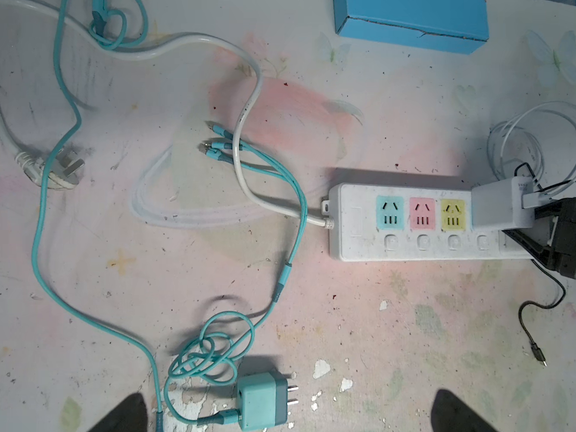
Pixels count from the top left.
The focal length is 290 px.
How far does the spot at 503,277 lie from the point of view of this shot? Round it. 38 centimeters
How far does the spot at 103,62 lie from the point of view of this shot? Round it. 28 centimeters
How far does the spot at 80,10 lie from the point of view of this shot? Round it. 28 centimeters
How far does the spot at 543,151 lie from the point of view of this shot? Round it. 42 centimeters
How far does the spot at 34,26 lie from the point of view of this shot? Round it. 27 centimeters
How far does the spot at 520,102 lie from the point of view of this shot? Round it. 42 centimeters
